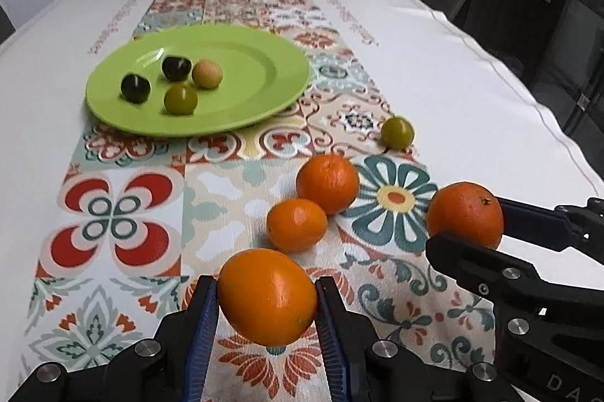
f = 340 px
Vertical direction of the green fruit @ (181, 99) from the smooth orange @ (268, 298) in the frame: up
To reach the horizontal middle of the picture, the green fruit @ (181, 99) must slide right.
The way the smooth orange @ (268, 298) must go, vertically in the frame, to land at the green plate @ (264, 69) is up.
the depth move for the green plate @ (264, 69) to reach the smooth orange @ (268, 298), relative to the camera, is closer
